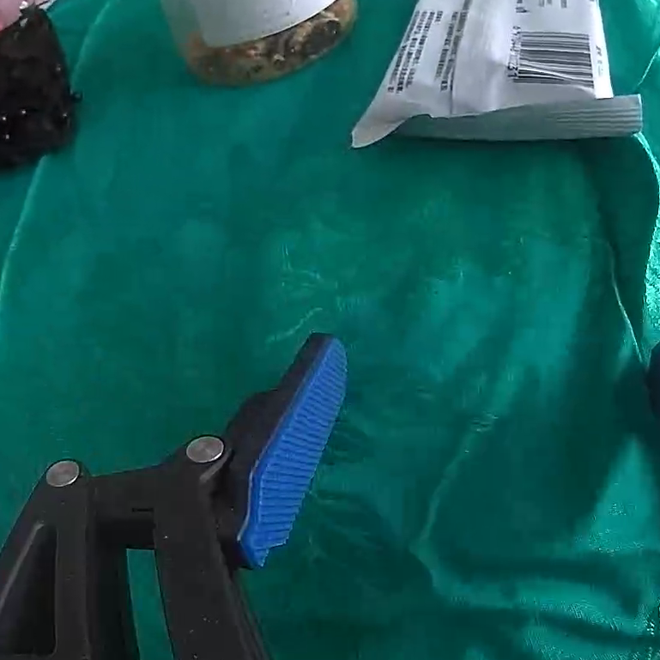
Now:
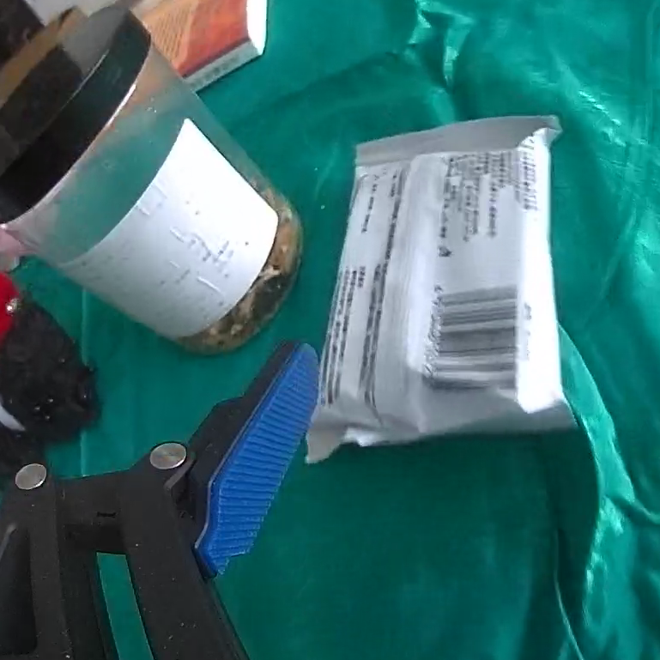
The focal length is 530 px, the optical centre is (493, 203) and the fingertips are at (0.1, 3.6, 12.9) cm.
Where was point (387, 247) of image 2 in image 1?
[464, 4]
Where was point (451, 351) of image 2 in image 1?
[531, 59]
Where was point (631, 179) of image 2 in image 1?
out of view
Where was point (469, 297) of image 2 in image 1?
[547, 34]
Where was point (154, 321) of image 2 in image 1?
[211, 9]
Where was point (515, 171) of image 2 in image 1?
out of view
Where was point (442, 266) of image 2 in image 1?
[520, 17]
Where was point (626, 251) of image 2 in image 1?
out of view
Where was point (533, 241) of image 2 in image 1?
[596, 20]
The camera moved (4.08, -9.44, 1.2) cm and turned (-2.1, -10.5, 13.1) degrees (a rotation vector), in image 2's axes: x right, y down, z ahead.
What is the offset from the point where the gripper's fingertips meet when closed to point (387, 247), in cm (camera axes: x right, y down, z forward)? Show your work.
In image 1: (464, 4)
Lens distortion: small
With the camera's turn undone = (464, 4) rotated by (2.1, 10.5, -13.1) degrees = (514, -17)
Shift in y = -17 - 247 = -264 px
Pixels from centre = -17 - 203 = -220 px
Depth = (focal length * move down - pixels from centre * move ahead) / shift = (530 * (-9.44) - (-220) * 1.2) / (-264) = (-5003.2 - (-264)) / (-264) = -4739.2 / (-264) = 18.0 cm
Right of the camera = (x - centre x) * depth / focal length = (387 - 493) * 18.0 / 530 = -3.6 cm
Down from the camera = (y - centre y) * depth / focal length = (247 - 203) * 18.0 / 530 = 1.5 cm
From the fingertips = (right, down, depth) - fingertips = (-3.6, 1.5, 18.0) - (0.1, 3.6, 12.9) = (-3.7, -2.1, 5.1) cm
Between the fingers? no
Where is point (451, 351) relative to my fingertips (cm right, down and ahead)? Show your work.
In image 1: (531, 59)
Lens distortion: small
With the camera's turn undone = (531, 59) rotated by (2.1, 10.5, -13.1) degrees = (593, 18)
Shift in y = 18 - 351 = -333 px
Pixels from centre = 18 - 203 = -185 px
Depth = (focal length * move down - pixels from centre * move ahead) / shift = (530 * (-9.44) - (-185) * 1.2) / (-333) = (-5003.2 - (-222)) / (-333) = -4781.2 / (-333) = 14.4 cm
Right of the camera = (x - centre x) * depth / focal length = (451 - 493) * 14.4 / 530 = -1.1 cm
Down from the camera = (y - centre y) * depth / focal length = (351 - 203) * 14.4 / 530 = 4.0 cm
From the fingertips = (right, down, depth) - fingertips = (-1.1, 4.0, 14.4) - (0.1, 3.6, 12.9) = (-1.2, 0.4, 1.5) cm
Between the fingers? maybe
